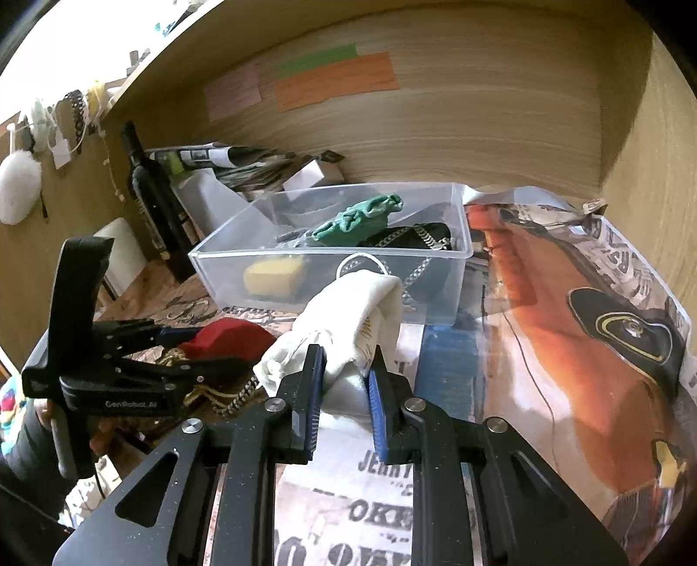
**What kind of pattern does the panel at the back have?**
A light brown wood grain

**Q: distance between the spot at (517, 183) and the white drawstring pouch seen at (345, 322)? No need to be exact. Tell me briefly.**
Roughly 363 mm in a straight line.

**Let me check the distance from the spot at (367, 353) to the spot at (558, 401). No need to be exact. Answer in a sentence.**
My estimate is 131 mm.

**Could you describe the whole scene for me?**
A gripper with two dark jaws is holding a white cloth item in front of a clear plastic box that contains a green cloth, something yellowish and other items. The box sits on a surface covered with colourful printed pictures and lettering, with a wood-grain panel behind it. On the left are a second dark gripper device, something red, a dark bottle and a pile of papers.

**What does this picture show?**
It shows a gripper holding a white cloth item by a clear plastic box of assorted things on a surface covered in printed pictures.

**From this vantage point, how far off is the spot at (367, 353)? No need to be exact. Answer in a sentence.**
It's 107 mm away.

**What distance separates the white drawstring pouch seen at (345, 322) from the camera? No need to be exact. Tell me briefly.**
Roughly 116 mm.

